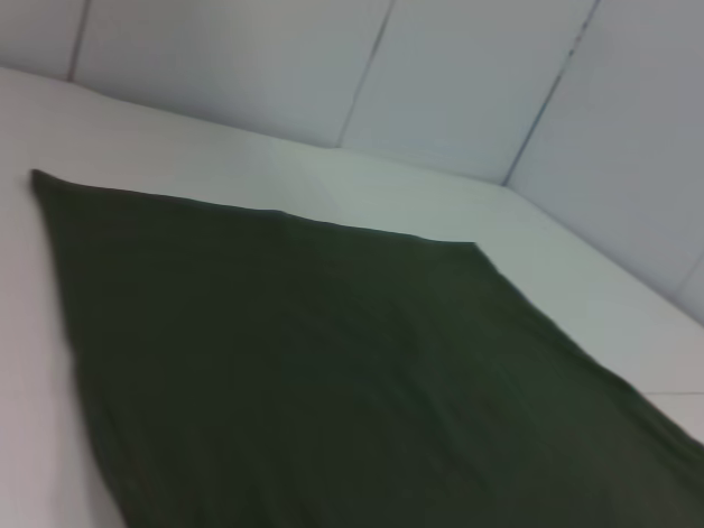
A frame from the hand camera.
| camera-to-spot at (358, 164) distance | 102 centimeters |
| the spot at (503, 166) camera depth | 125 centimeters |
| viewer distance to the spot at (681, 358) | 81 centimeters |
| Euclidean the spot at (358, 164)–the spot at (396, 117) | 12 centimeters |
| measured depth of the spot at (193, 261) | 56 centimeters |
